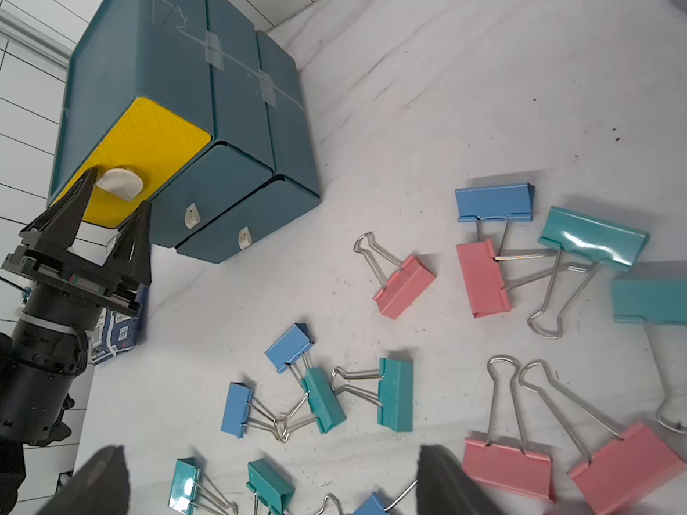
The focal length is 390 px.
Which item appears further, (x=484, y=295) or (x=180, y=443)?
(x=180, y=443)

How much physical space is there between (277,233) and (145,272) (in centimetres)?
18.6

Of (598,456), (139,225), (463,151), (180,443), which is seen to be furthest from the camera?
(180,443)

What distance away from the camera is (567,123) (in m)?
0.319

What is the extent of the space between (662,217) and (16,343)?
0.425 m

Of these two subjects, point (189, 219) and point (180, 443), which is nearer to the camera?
point (189, 219)

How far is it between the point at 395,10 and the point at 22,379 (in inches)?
18.65

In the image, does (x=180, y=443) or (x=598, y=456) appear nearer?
(x=598, y=456)

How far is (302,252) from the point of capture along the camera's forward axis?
0.436 meters

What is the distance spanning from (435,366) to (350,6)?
40.2cm

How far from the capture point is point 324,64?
485 millimetres

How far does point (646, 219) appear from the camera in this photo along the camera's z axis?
0.924ft

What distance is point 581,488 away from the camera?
264 mm

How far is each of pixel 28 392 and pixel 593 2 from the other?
486mm

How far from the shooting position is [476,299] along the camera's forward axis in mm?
315

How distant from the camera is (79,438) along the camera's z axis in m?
0.681

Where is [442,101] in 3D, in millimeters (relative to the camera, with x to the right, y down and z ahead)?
(87, -135, 380)

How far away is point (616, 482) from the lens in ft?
0.829

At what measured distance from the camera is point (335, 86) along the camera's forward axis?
46.6cm

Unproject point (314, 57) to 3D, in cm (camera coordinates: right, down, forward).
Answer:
(-4.0, -24.1, 49.9)

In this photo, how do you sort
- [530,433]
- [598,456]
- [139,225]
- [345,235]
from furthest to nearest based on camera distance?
[345,235] > [139,225] > [530,433] > [598,456]

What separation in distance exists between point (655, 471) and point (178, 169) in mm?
361

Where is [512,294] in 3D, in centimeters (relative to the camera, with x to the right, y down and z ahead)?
(11.8, 2.4, 31.3)
